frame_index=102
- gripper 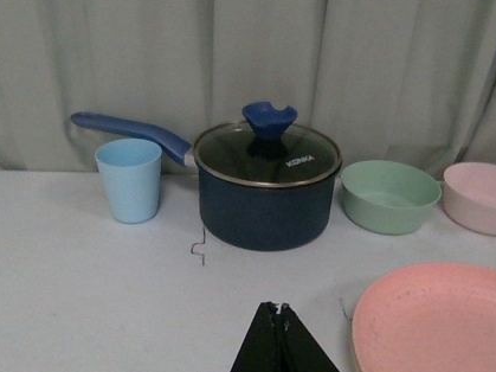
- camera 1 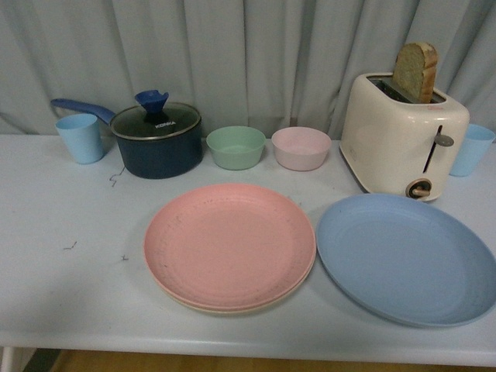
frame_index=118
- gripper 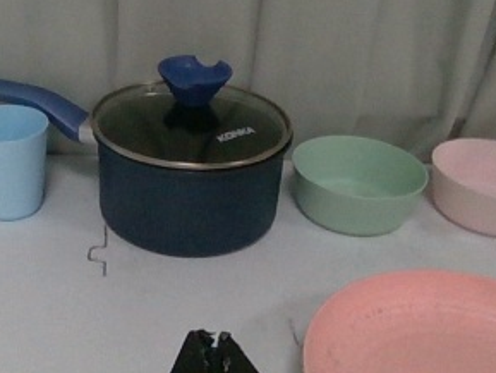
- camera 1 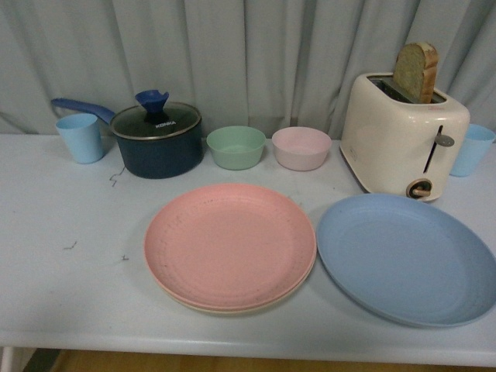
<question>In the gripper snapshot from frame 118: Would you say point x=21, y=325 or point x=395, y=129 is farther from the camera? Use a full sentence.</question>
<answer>Between point x=21, y=325 and point x=395, y=129, the one lying at greater depth is point x=395, y=129.</answer>
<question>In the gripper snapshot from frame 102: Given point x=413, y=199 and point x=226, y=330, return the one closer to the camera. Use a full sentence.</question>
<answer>Checking point x=413, y=199 against point x=226, y=330, the one with less depth is point x=226, y=330.</answer>
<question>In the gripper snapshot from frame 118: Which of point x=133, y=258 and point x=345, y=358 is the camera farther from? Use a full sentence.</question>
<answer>Of point x=133, y=258 and point x=345, y=358, the one farther from the camera is point x=133, y=258.</answer>
